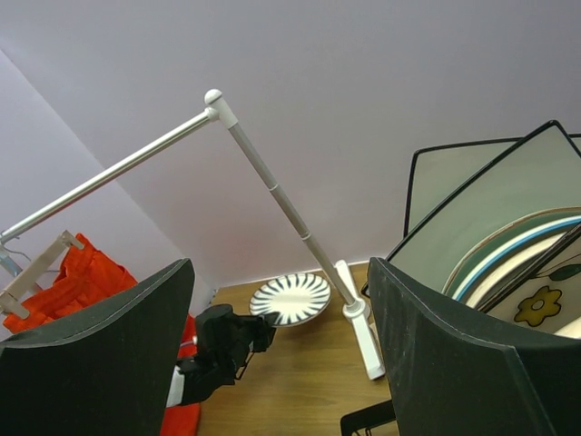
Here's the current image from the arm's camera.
Query: Is it the point at column 24, row 410 or the point at column 26, row 113 that's closer to the camera?
Result: Looks like the point at column 24, row 410.
Query: Depth estimate for the point at column 196, row 232, please.
Result: Approximately 110.7 centimeters.
Query: Measured from the camera, is the point at column 538, row 63 farther than the point at column 196, row 213? Return a boolean.
Result: false
Query: What's the distance between the point at column 24, row 410 and the point at column 196, row 232?
Result: My estimate is 107.8 centimeters.
Query: Measure the point at column 196, row 213 to the point at column 538, row 63, straight line.
Result: Straight line: 87.2 centimeters.
Query: How far off is the point at column 143, row 208 from whoever took this picture?
Result: Roughly 110.7 centimeters from the viewpoint.
Query: Kindly provide the distance between the point at column 260, row 265 and the point at column 143, row 208.
Result: Around 40.6 centimeters, point to point.
Query: camera to the point at column 260, row 265 distance pls
Result: Close to 111.7 centimeters.
